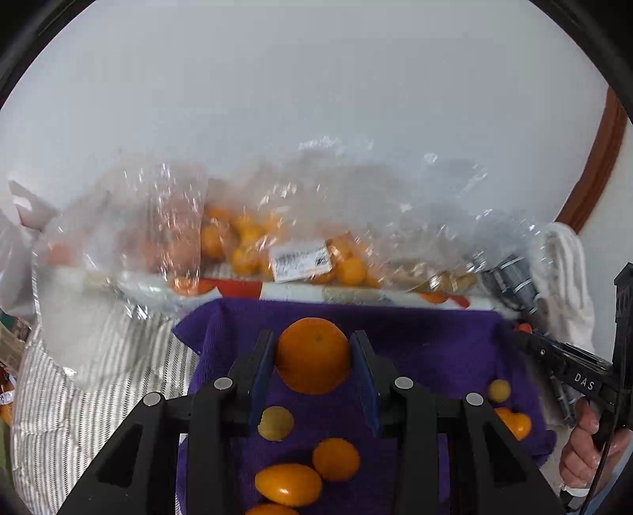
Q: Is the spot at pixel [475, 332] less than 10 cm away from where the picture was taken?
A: no
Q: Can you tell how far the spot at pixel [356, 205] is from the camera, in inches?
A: about 10.0 in
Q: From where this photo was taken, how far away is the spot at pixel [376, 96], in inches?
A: about 8.2 in
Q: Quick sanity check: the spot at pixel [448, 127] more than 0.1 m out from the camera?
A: yes
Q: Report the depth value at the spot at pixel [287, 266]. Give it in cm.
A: about 23.5 cm
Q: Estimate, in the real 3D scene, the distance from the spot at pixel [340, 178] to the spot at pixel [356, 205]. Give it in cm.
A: about 3.4 cm
